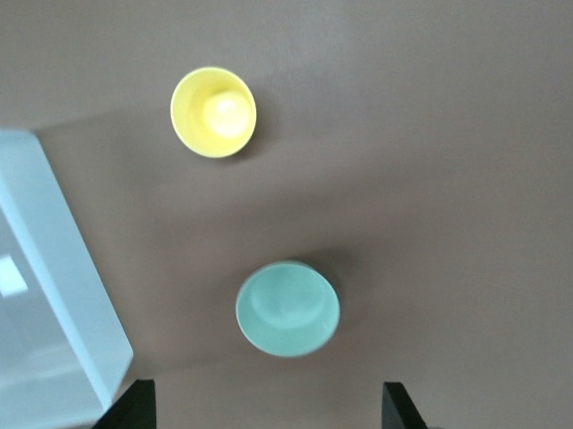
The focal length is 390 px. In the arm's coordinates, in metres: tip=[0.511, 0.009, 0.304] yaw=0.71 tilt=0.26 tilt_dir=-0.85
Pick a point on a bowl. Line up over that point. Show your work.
Bowl: at (289, 309)
Going straight down, the gripper lands at: (284, 205)
Error right in the image ≈ 0.003 m
Error up in the image ≈ -0.139 m
Image right, in the arm's axes = (cos(yaw), sin(yaw)) = (cos(0.71), sin(0.71)) = (0.758, 0.652)
Image up, in the arm's axes = (-sin(yaw), cos(yaw)) = (-0.652, 0.758)
Move = error right · image right + error up · image up = 0.003 · (0.758, 0.652) + (-0.139) · (-0.652, 0.758) = (0.093, -0.103) m
Target = tip + move = (0.511, 0.009) + (0.093, -0.103) = (0.604, -0.094) m
Length of the move = √(0.093² + (-0.103)²) = 0.139 m
Already lined up (within 0.02 m)? 0.139 ≥ 0.02, so no
